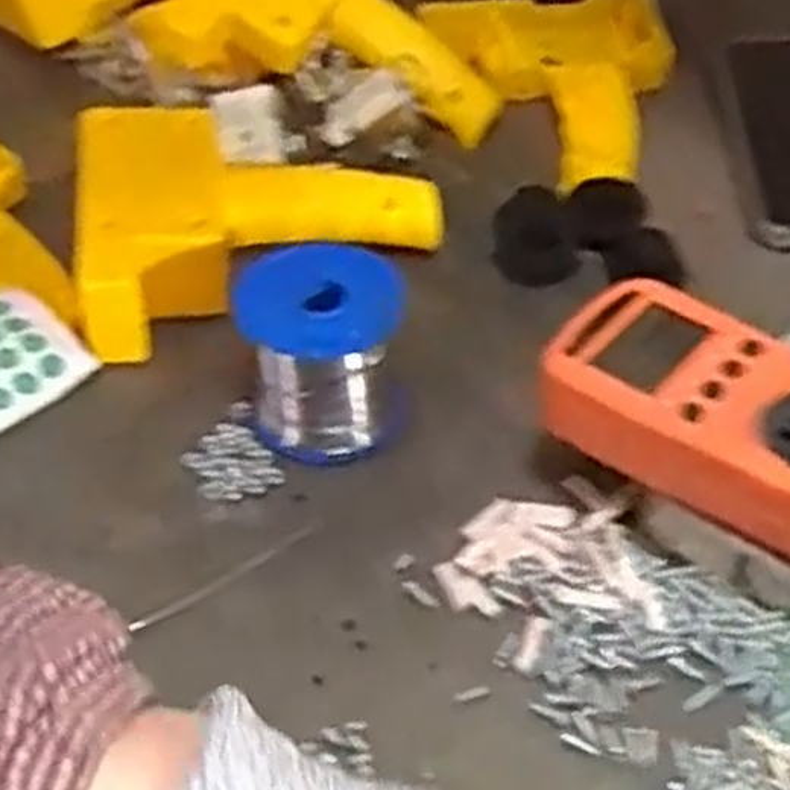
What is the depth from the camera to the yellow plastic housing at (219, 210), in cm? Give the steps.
Edge pixels: (74, 236), (444, 236)
True size parallel to the image plane ≈ 16.8 cm
Size in pixels = 444 − 74 = 370 px
Focal length ≈ 1210 px
Distance = focal length × true size ÷ size in pixels = 1210 × 16.8 ÷ 370 = 54.9 cm
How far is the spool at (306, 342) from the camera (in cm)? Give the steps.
Edge pixels: (320, 243), (320, 468)
True size parallel to the image plane ≈ 8.9 cm
Size in pixels = 468 − 243 = 225 px
Distance = focal length × true size ÷ size in pixels = 1210 × 8.9 ÷ 225 = 47.9 cm
